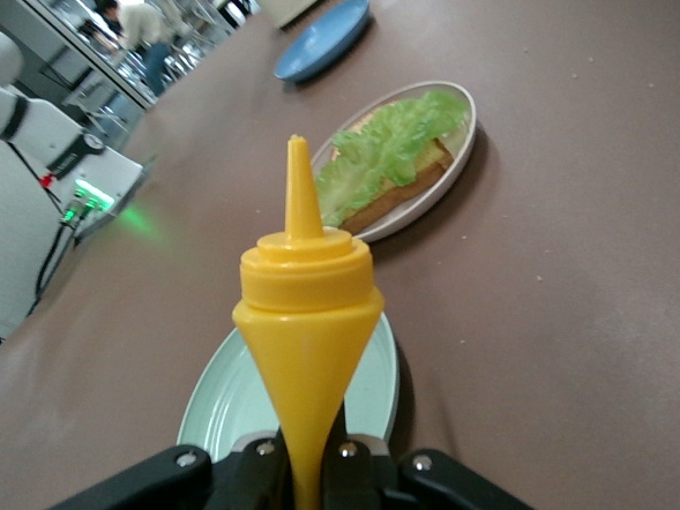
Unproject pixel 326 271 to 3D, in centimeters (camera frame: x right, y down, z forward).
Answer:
(-0.4, 0.4, 11.7)

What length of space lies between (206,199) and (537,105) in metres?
0.498

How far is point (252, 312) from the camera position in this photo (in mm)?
120

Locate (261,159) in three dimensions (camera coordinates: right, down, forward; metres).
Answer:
(-0.114, -0.138, 0.652)

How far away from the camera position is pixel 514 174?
0.331 meters

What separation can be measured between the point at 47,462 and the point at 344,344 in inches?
21.74

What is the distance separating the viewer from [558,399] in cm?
22.2

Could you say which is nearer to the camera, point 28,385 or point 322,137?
point 322,137

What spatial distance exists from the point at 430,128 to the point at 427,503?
0.320m

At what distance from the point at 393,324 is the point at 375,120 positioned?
212mm

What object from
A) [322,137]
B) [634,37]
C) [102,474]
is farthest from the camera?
[322,137]

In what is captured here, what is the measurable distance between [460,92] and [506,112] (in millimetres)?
44

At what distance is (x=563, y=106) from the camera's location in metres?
0.341

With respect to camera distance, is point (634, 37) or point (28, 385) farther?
point (28, 385)

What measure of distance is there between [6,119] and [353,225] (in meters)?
0.835

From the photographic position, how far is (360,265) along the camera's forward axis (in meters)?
0.122

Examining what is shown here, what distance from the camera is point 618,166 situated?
27.9cm

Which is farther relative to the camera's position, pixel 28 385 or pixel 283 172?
pixel 28 385

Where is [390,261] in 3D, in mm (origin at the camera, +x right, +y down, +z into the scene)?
(41, 5, 359)

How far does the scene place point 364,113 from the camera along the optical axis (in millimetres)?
484

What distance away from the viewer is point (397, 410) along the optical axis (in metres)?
0.275

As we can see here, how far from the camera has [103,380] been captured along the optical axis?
21.45 inches

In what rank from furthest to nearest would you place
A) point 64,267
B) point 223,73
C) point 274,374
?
point 223,73
point 64,267
point 274,374
